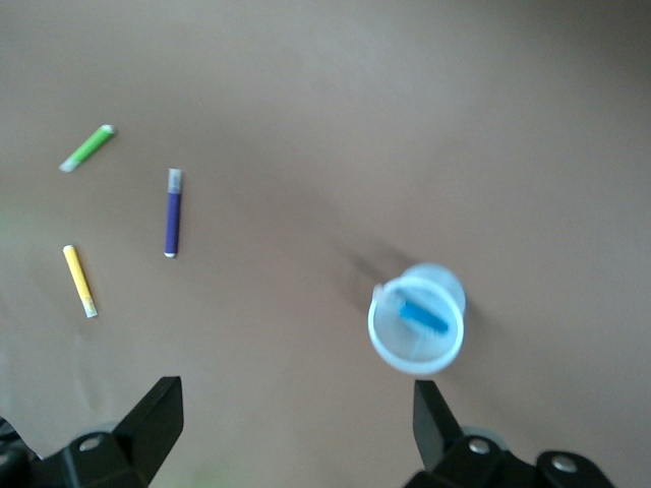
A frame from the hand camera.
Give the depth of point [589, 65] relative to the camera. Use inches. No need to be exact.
15 inches
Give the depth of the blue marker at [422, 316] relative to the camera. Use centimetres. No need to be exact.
39 centimetres
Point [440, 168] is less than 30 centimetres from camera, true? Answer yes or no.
no
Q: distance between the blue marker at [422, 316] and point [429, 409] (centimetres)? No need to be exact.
27 centimetres
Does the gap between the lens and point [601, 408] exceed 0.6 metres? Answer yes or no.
no
